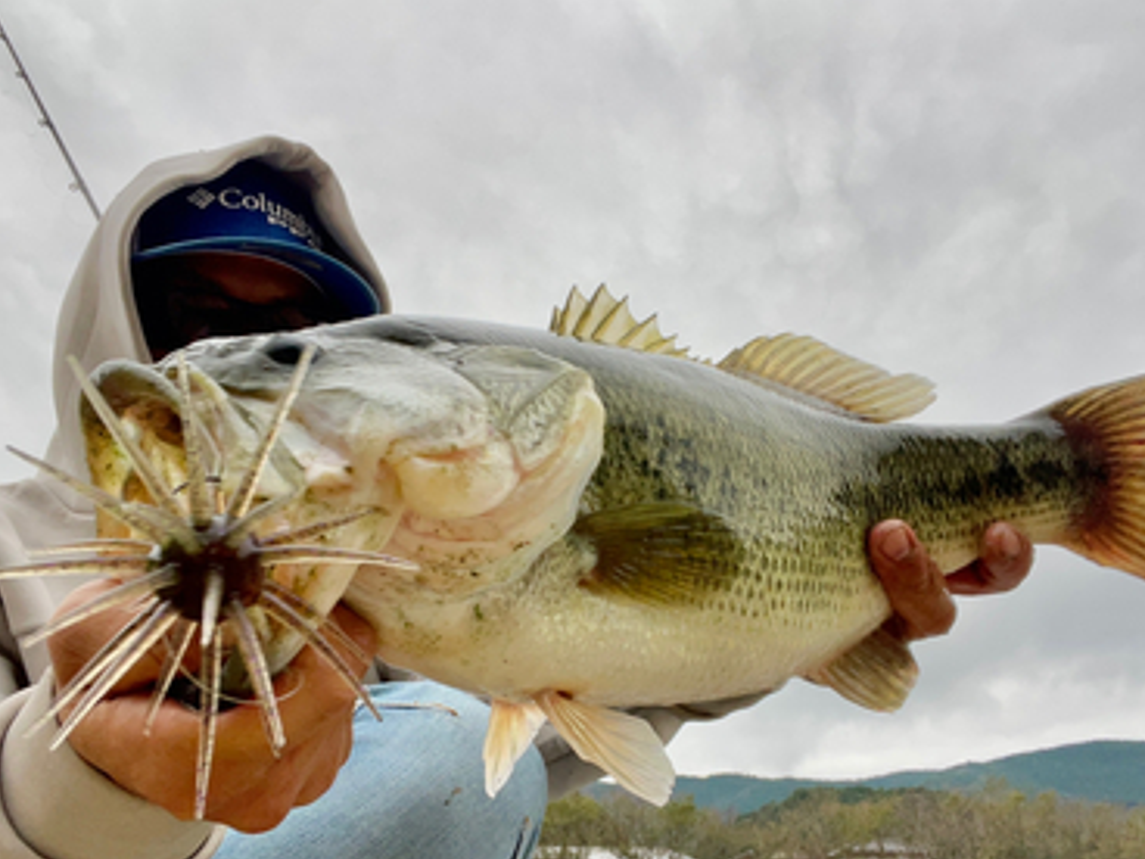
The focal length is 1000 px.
Operator: Not the length, the width: how wide is the hood? Use cm. Leave out the unit.
Robot: 25.7
Operator: Give me the range from the camera to the hood. Use cm. Leave out the unit.
Robot: 75.7
